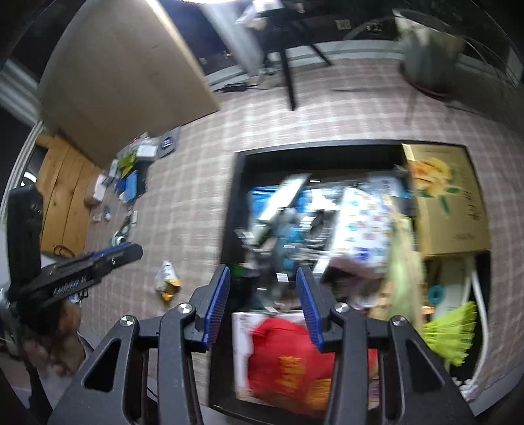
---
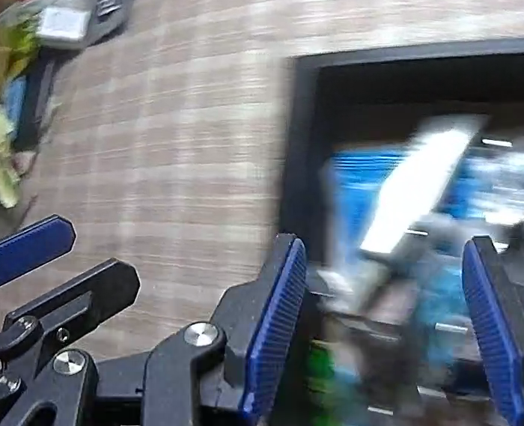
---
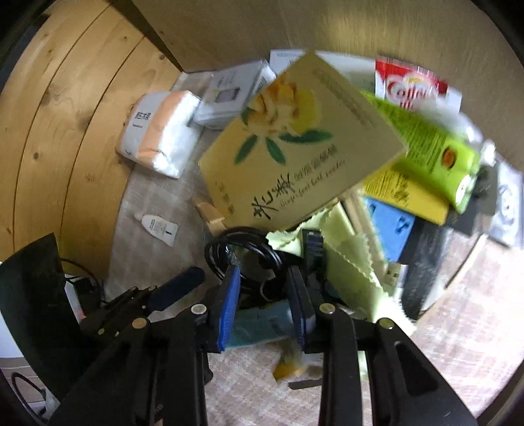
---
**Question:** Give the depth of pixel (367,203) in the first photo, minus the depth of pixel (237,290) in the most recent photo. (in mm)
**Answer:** 55 mm

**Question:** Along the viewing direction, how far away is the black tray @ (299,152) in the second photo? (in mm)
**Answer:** 215 mm

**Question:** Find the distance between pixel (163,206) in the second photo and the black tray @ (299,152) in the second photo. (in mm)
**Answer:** 129 mm

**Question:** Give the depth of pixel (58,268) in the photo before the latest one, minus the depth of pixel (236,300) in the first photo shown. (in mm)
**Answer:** 147 mm

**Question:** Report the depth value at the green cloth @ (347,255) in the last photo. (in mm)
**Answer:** 101 mm

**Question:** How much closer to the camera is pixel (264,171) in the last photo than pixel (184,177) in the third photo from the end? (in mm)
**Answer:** 227 mm

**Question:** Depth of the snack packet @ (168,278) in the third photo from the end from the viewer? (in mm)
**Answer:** 283 mm

